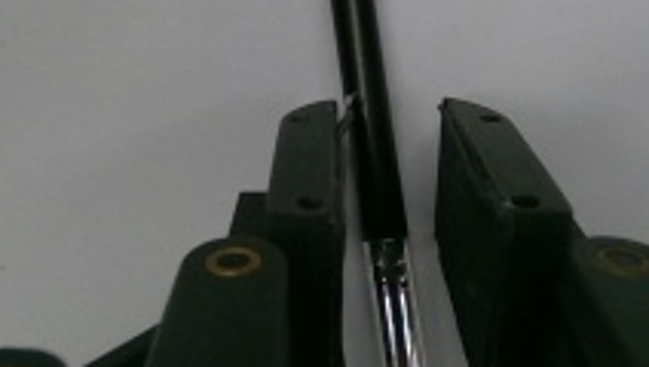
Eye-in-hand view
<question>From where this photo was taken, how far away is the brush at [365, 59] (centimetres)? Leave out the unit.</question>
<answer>11.2</answer>
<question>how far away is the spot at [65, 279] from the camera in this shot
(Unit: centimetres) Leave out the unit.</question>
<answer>12.2</answer>
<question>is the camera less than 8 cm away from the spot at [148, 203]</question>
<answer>Nope</answer>
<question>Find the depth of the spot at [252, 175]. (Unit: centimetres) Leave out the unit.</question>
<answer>11.7</answer>
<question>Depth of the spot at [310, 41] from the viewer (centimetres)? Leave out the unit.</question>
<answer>11.6</answer>
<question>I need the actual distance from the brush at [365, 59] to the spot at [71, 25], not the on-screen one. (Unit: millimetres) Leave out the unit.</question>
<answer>55</answer>
